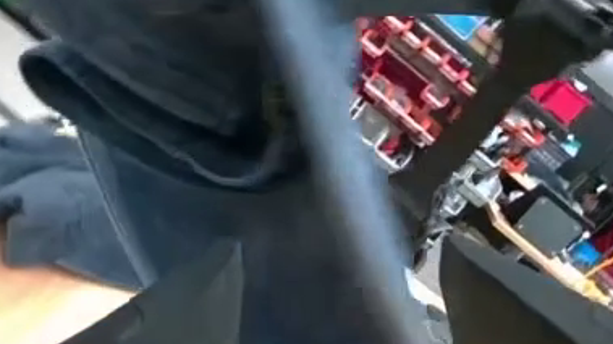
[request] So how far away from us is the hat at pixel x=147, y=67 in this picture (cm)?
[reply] ~16 centimetres
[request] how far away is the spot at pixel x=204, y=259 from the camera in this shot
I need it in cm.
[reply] ~9 centimetres
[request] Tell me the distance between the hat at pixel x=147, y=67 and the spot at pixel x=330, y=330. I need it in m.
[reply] ~0.10 metres
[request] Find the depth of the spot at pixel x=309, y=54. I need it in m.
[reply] ~0.13 metres
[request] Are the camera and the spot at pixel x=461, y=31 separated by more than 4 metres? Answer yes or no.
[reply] no
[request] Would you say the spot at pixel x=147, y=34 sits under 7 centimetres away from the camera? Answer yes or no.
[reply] no
